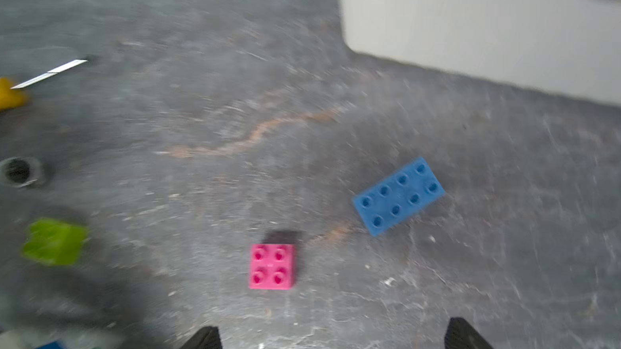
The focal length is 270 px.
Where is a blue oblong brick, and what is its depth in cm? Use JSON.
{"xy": [399, 196], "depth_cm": 20.5}
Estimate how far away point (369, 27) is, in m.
0.22
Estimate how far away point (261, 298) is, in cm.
22.0
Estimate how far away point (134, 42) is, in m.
0.28
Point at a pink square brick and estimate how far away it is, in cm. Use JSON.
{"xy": [272, 266], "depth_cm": 20.4}
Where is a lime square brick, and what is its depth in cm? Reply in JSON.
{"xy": [54, 240], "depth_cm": 22.7}
